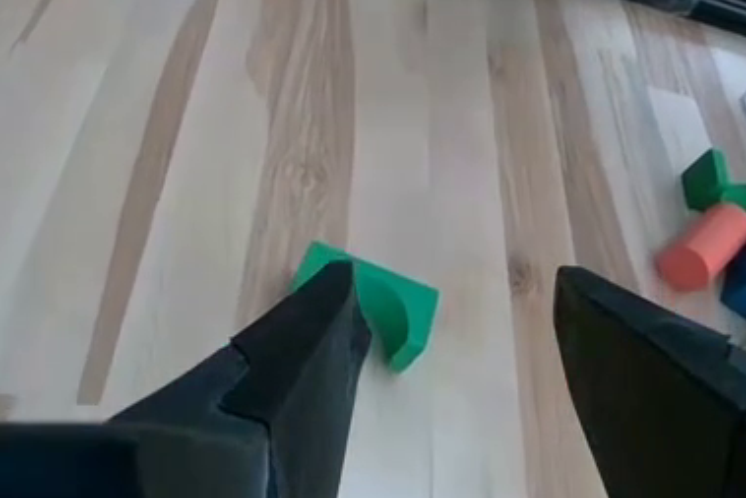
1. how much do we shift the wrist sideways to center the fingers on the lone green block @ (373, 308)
Roughly 24mm left.
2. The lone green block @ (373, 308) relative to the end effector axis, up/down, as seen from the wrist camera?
Offset is 96mm down.
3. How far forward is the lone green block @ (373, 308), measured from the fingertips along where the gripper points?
That'd be 150mm.
